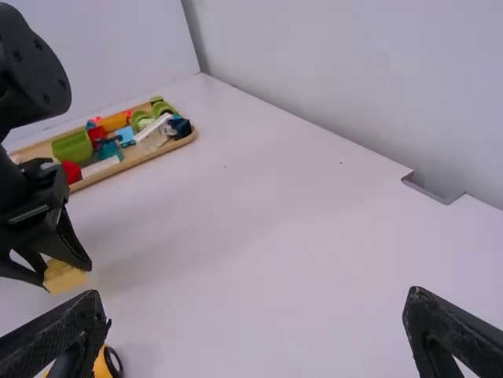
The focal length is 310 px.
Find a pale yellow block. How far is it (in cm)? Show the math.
Position in the image: (61, 277)
Edges: (59, 293), (68, 264)
Size in pixels = √((68 - 59)² + (293 - 264)²) = 30 px
Real size ≈ 3.0 cm
Depth = focal length × real size / size in pixels = 310 × 3.0 / 30 = 31.0 cm
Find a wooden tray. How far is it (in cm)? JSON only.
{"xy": [135, 157], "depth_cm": 54.8}
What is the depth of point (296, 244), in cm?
33.5
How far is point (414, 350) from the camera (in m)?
0.09
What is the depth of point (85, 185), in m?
0.51
